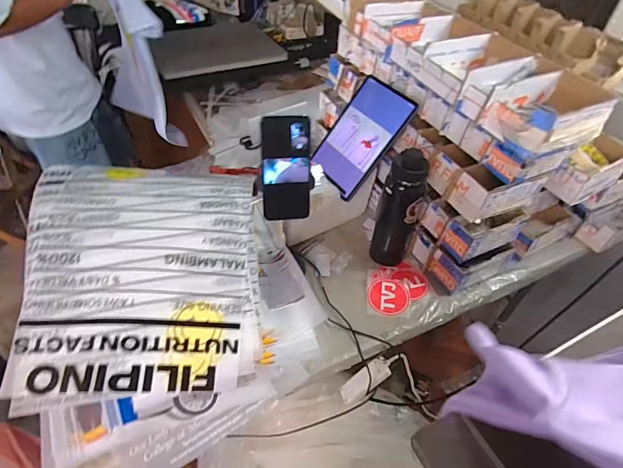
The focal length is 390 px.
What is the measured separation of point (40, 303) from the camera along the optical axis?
500 millimetres

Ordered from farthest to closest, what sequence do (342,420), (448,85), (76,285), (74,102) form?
(74,102)
(342,420)
(448,85)
(76,285)

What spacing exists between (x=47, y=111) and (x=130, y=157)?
473 mm

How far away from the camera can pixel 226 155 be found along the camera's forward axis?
1187 mm

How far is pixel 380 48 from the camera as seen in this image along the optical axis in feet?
2.922

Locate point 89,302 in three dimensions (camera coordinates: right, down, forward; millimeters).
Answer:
(-284, 87, 500)

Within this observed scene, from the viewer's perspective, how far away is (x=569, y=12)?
1118 mm

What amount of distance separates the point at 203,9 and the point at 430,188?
5.873 ft

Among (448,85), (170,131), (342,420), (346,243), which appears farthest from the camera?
(170,131)

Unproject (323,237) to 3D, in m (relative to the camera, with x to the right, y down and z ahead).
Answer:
(0.028, 0.008, 0.951)

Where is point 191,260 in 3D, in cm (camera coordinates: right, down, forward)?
(-16.7, 3.7, 54.5)

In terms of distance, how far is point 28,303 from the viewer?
500mm

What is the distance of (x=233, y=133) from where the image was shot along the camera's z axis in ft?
4.306

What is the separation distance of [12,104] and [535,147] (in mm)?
1439

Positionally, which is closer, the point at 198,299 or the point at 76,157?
the point at 198,299

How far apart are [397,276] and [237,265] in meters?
0.414

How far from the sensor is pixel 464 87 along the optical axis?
681 mm

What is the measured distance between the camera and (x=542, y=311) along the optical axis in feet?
4.491

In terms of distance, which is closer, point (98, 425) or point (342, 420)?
point (98, 425)

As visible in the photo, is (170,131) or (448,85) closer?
(448,85)

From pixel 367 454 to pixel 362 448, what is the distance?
0.066 feet

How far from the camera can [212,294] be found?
540mm

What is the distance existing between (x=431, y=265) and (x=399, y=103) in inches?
13.91
